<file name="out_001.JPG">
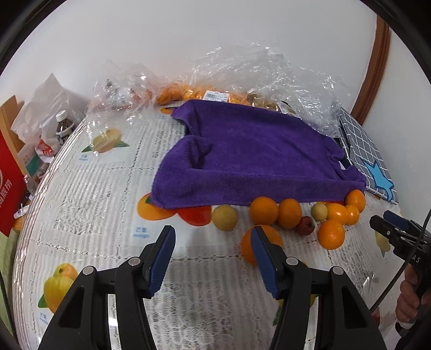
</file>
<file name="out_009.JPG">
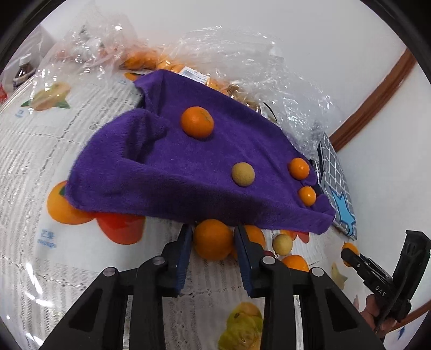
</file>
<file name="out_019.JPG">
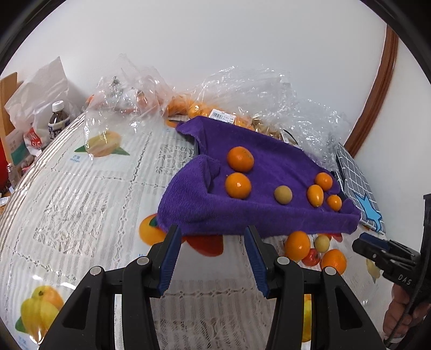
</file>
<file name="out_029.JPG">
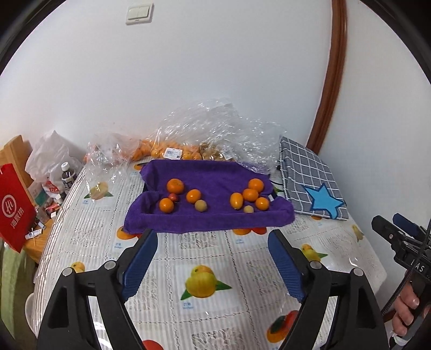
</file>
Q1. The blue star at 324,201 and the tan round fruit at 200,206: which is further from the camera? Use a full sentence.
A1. Of the blue star at 324,201 and the tan round fruit at 200,206, the more distant from the viewpoint is the blue star.

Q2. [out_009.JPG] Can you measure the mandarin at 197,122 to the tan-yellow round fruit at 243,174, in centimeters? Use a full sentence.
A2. A straight line from the mandarin at 197,122 to the tan-yellow round fruit at 243,174 would be 7.8 cm long.

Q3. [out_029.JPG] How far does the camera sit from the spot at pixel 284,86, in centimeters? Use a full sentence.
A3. The spot at pixel 284,86 sits 53.5 cm from the camera.

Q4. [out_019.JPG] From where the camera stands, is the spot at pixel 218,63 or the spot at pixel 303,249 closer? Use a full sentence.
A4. Between the spot at pixel 218,63 and the spot at pixel 303,249, the one that comes first in depth is the spot at pixel 303,249.

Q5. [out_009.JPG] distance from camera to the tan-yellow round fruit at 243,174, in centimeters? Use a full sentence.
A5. The scene depth at the tan-yellow round fruit at 243,174 is 17.8 cm.

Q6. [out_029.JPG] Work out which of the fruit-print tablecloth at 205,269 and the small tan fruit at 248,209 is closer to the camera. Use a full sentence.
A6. Looking at the fruit-print tablecloth at 205,269 and the small tan fruit at 248,209, what sits nearer the lens is the fruit-print tablecloth.

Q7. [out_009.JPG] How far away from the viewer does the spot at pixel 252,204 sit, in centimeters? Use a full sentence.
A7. Measured from the camera, the spot at pixel 252,204 is 14.3 cm away.

